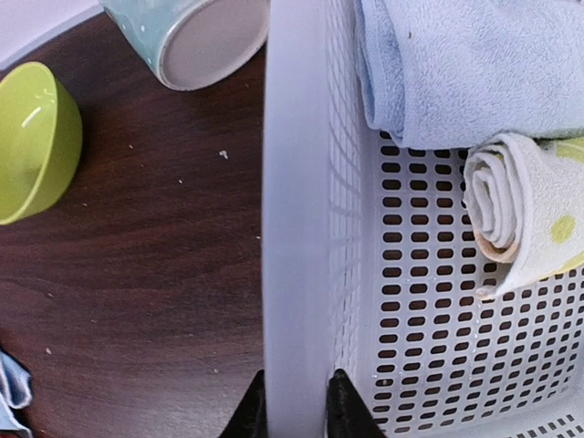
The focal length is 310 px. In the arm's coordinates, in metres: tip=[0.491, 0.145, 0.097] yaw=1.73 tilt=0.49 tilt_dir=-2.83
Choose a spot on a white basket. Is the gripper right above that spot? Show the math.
White basket: at (292, 228)
Spot straight below the gripper: (301, 382)
Error right in the image ≈ 0.001 m
Error up in the image ≈ 0.050 m
Image right, in the arm's axes = (cos(yaw), sin(yaw)) = (cos(1.73), sin(1.73)) = (-0.159, 0.987)
Image up, in the arm's axes = (-sin(yaw), cos(yaw)) = (-0.987, -0.159)
Move = error right × image right + error up × image up = 0.001 × (-0.159, 0.987) + 0.050 × (-0.987, -0.159) = (-0.050, -0.007) m
Goal = tip + move = (0.491, 0.145) + (-0.050, -0.007) = (0.441, 0.138) m
Length of the move = √((-0.050)² + (-0.007)²) = 0.050 m
Lined up (within 0.02 m)? 0.050 ≥ 0.02, so no
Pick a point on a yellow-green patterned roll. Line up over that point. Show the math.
Yellow-green patterned roll: at (520, 214)
Spot straight below the gripper: (301, 382)
Error right in the image ≈ 0.093 m
Error up in the image ≈ 0.055 m
Image right, in the arm's axes = (cos(yaw), sin(yaw)) = (cos(1.73), sin(1.73)) = (-0.159, 0.987)
Image up, in the arm's axes = (-sin(yaw), cos(yaw)) = (-0.987, -0.159)
Move = error right × image right + error up × image up = 0.093 × (-0.159, 0.987) + 0.055 × (-0.987, -0.159) = (-0.069, 0.083) m
Goal = tip + move = (0.491, 0.145) + (-0.069, 0.083) = (0.422, 0.228) m
Length of the move = √((-0.069)² + 0.083²) = 0.108 m
Already lined up (within 0.02 m)? 0.108 ≥ 0.02, so no
